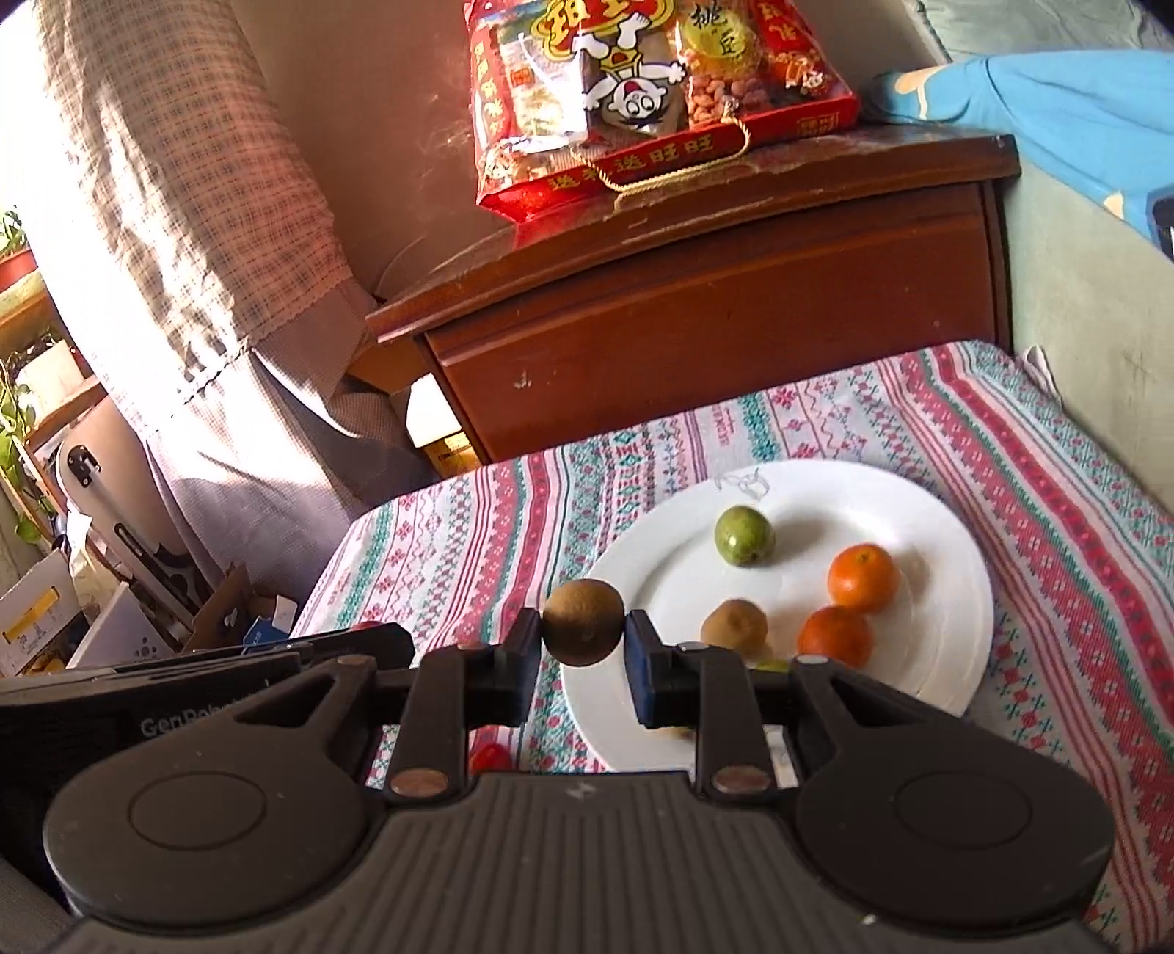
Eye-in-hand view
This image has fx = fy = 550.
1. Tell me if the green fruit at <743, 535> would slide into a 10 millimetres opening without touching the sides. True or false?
False
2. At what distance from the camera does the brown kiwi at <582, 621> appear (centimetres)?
That's 13.7 centimetres.
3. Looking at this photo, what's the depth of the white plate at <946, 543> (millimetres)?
The camera is 213 millimetres from the white plate at <946, 543>.
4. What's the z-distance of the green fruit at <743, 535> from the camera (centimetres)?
Estimated at 25.5 centimetres.
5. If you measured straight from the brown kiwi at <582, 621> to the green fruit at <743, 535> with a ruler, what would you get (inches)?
Looks like 5.6 inches.
